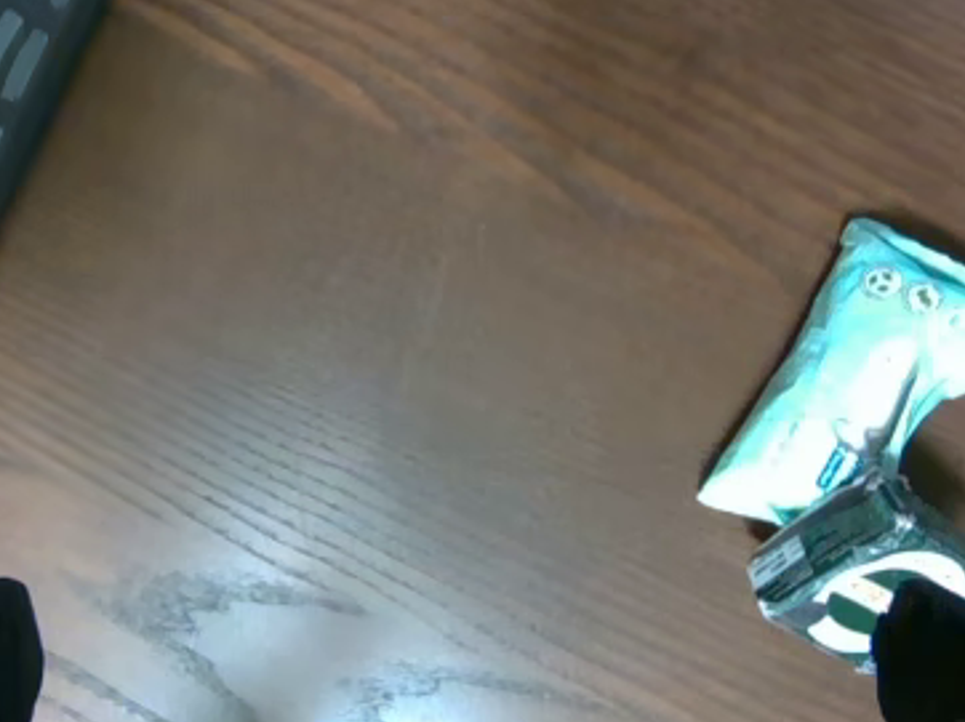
- Give the along-axis distance from the fingertip plane to the green packet at pixel (873, 539). (Unit: cm)
- about 15.8 cm
- How far is the green packet at pixel (873, 539) laterally from where the fingertips are (cm)?
- 14.3 cm to the right
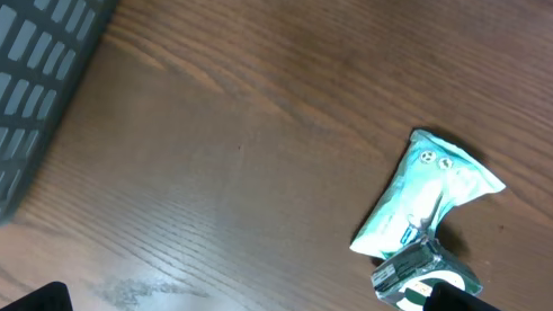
- Give the along-axis distance from the fingertip plane to the green packet at pixel (424, 265). (Unit: cm)
- about 15.8 cm
- How far is the green packet at pixel (424, 265) laterally from where the fingertips are (cm)?
- 14.3 cm to the right
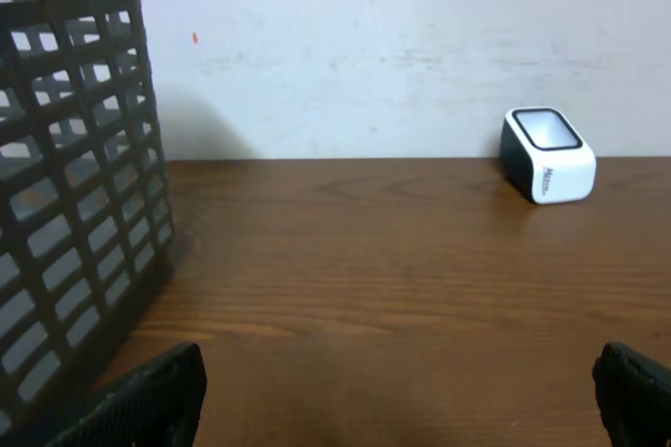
- Give the along-axis distance from the fingertip plane to the basket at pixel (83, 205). (Unit: cm)
- about 14.9 cm
- How far is the basket laterally from where the fingertips are (cm)?
- 18.7 cm to the left
